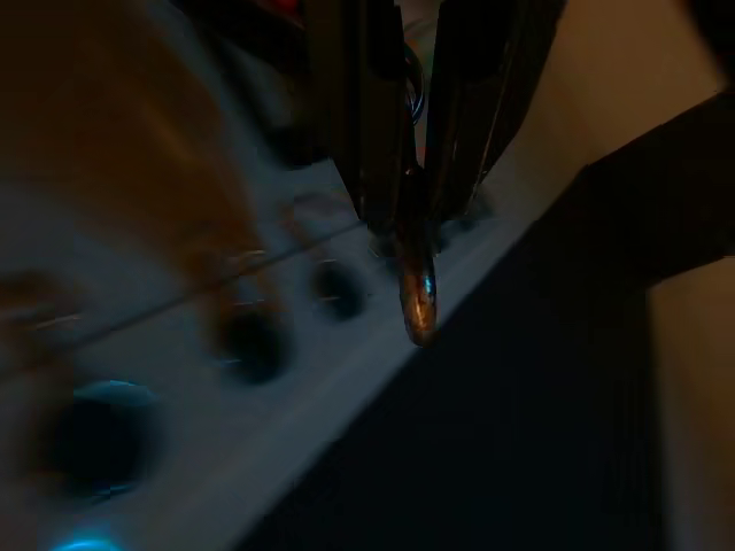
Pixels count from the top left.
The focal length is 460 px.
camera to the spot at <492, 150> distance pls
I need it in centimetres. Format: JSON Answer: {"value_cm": 8.3}
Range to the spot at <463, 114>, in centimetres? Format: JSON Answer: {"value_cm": 7.5}
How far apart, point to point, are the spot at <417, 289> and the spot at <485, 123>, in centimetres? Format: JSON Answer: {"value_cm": 3.7}
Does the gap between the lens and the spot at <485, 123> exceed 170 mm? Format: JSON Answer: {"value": false}
